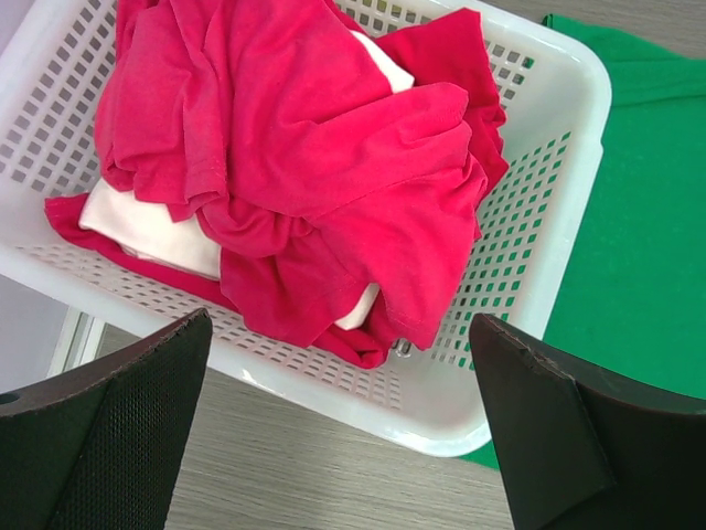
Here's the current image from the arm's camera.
- Please tell me whether the spot at (308, 36) or the spot at (343, 504) is farther from the camera.
- The spot at (343, 504).
- What is the Euclidean distance between the spot at (296, 178) and the spot at (343, 504)?
- About 233 mm.
- How far is the spot at (435, 70) away from the spot at (17, 395)?
- About 283 mm.
- So how far away from us is the spot at (296, 178) in this picture?
- About 245 mm.
- Tell me: the spot at (281, 409) or the spot at (17, 395), which is nearer the camera?
- The spot at (17, 395).
- What's farther from the viewpoint: the spot at (669, 481) or the spot at (435, 70)?
- The spot at (435, 70).
- I want to know how far the spot at (669, 481) is from the spot at (281, 409).
- About 290 mm.
